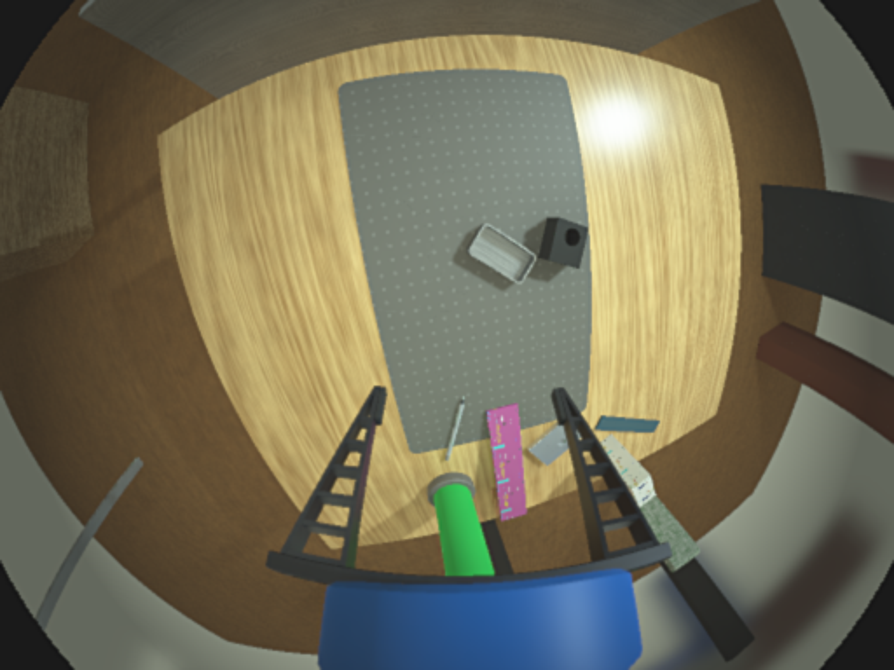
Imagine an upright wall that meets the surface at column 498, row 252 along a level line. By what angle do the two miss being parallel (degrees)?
90

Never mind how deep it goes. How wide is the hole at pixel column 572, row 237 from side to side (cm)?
2.6

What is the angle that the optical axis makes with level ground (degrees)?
69

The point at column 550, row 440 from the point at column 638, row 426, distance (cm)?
23.4

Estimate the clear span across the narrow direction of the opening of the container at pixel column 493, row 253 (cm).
4.2

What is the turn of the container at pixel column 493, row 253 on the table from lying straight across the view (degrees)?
30

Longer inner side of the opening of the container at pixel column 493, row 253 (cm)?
8.3

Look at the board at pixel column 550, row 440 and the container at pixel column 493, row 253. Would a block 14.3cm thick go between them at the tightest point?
yes

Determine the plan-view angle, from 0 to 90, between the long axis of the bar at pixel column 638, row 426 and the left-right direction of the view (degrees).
16

